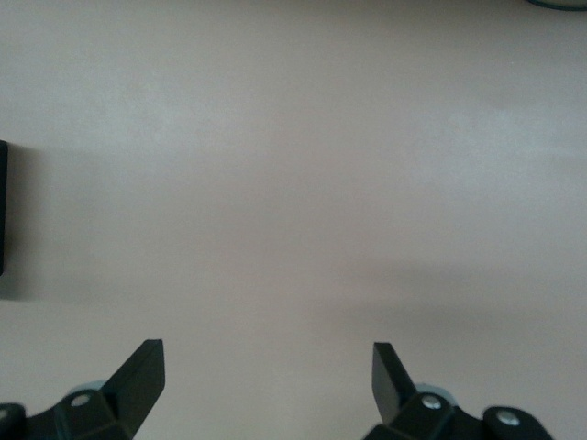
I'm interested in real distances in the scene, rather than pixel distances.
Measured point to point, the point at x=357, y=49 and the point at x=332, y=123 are 12.0 cm apart.
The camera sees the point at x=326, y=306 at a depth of 59.5 cm.
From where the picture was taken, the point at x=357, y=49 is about 54.9 cm away.
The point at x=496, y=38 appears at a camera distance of 55.0 cm.
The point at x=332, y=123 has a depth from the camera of 56.2 cm.
